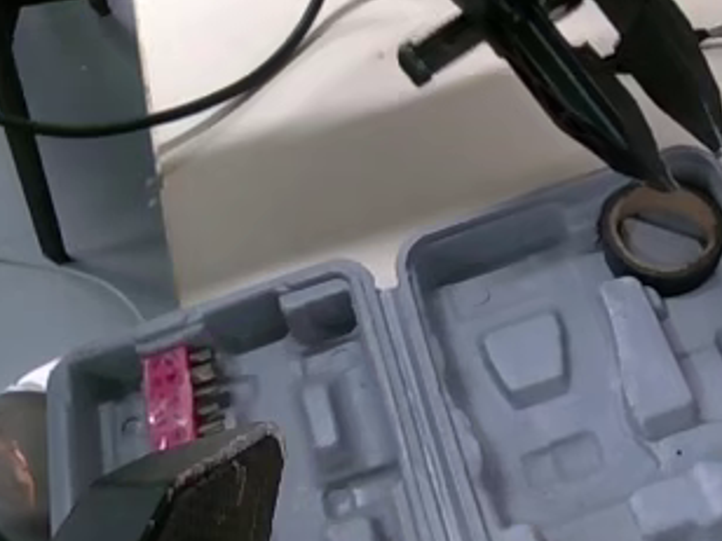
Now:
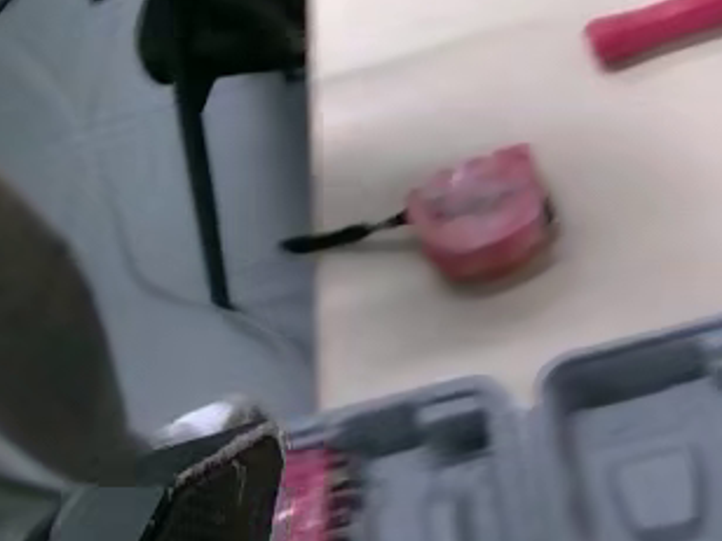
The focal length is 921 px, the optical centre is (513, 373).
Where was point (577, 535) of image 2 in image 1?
[452, 401]
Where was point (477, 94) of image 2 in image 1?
out of view
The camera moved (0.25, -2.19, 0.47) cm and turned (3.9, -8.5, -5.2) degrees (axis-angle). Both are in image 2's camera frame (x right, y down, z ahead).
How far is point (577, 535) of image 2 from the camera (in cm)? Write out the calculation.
In image 1: (452, 401)
Lens distortion: small
With the camera's turn undone = (452, 401) rotated by (-3.9, 8.5, 5.2) degrees = (584, 465)
Shift in y = 465 - 535 = -70 px
Pixels from centre = 465 - 373 = 92 px
Depth = (focal length * move down - pixels from centre * move ahead) / shift = (921 * (-2.19) - 92 * 0.47) / (-70) = (-2016.99 - 43.24) / (-70) = -2060.23 / (-70) = 29.4 cm
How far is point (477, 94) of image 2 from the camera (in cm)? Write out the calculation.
In image 1: out of view, so can't triangulate
Depth ~ 45.3 cm
